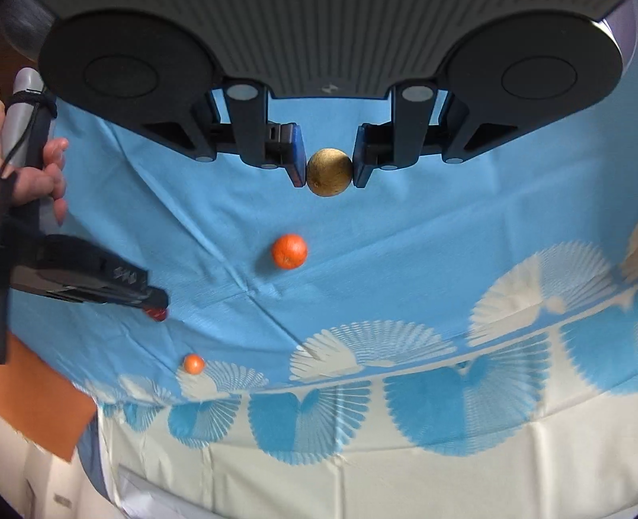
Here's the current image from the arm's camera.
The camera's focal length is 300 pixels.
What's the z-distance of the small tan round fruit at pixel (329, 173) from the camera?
13.3 cm.

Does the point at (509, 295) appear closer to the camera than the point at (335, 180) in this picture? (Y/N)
N.

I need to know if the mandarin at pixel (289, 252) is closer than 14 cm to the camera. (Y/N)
N.

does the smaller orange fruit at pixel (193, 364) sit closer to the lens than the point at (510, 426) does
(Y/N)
N.

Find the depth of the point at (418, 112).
6.6 cm.

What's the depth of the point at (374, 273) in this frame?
33.1 cm.

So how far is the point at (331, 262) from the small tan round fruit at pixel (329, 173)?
19.5 cm.

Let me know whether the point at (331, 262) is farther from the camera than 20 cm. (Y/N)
Y.

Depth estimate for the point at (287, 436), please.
48.2 cm.

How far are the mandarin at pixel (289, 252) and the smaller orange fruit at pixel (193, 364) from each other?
31.7 cm.

